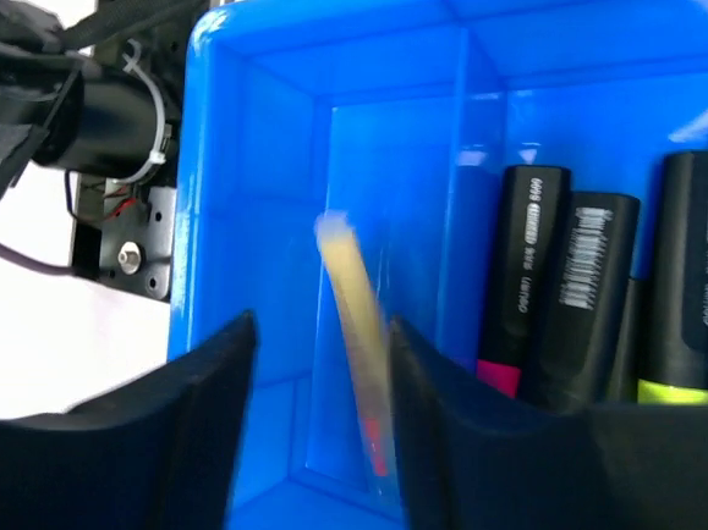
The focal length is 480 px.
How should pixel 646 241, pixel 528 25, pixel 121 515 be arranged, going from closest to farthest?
1. pixel 121 515
2. pixel 528 25
3. pixel 646 241

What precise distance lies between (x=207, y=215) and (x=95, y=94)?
12.2 cm

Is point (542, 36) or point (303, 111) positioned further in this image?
point (303, 111)

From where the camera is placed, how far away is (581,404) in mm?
151

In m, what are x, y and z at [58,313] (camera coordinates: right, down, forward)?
(-0.223, 0.036, 0.351)

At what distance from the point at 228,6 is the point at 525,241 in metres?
0.131

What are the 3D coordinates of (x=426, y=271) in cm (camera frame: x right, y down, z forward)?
(3.1, 0.3, 20.8)

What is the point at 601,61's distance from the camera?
0.161 meters

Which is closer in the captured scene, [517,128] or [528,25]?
[528,25]

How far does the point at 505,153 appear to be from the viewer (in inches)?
7.41

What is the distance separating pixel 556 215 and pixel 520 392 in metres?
0.063

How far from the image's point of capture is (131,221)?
0.298 metres

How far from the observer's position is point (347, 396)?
22.4 cm

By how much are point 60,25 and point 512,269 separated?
0.764 feet

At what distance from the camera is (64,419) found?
0.214 ft

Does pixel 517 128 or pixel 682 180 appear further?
pixel 517 128

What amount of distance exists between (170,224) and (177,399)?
221 mm

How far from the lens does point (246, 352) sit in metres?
0.130

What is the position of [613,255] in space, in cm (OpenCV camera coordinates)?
(8.2, -0.3, 15.3)

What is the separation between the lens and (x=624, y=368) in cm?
15.4

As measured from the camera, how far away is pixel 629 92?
17.0cm

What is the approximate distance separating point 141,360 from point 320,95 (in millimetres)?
205

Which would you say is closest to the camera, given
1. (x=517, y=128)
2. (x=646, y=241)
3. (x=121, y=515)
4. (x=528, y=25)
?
(x=121, y=515)
